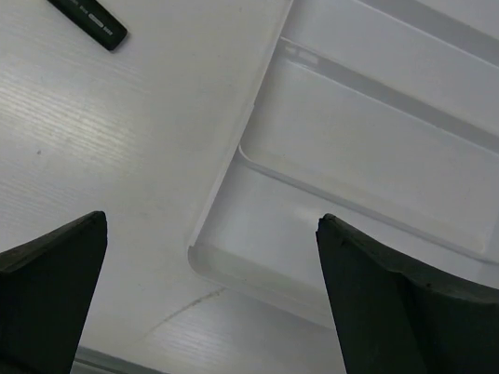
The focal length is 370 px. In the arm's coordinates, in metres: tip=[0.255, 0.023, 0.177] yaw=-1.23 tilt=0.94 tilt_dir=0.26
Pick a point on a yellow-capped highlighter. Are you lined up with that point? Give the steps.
Yellow-capped highlighter: pixel (96, 27)
Where the gripper would land, going straight down: (198, 208)
Error right in the image: about -0.084 m
Error up in the image: about 0.148 m
Image right, in the arm's axes = (cos(yaw), sin(yaw)) = (cos(-1.23), sin(-1.23)) = (0.334, -0.942)
Image up, in the arm's axes = (-sin(yaw), cos(yaw)) = (0.942, 0.334)
Move = error right * image right + error up * image up = -0.084 * (0.334, -0.942) + 0.148 * (0.942, 0.334) = (0.111, 0.129) m
Goal = tip + move = (0.255, 0.023) + (0.111, 0.129) = (0.366, 0.152) m
Length of the move = sqrt(0.111^2 + 0.129^2) = 0.170 m
Lined up (within 0.02 m)? 0.170 >= 0.02, so no
